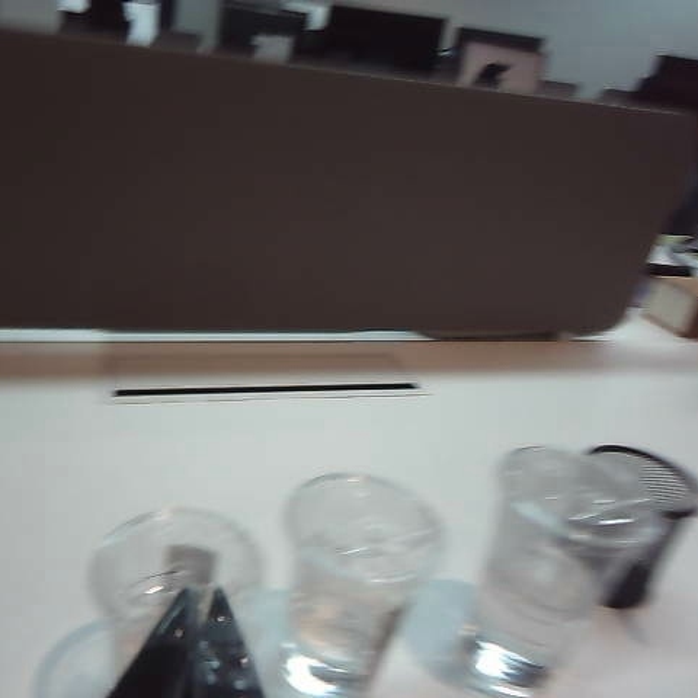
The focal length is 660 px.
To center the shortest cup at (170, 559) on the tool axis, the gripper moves 4.7cm left and 20.4cm down.
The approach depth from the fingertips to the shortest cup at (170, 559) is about 20.4cm.
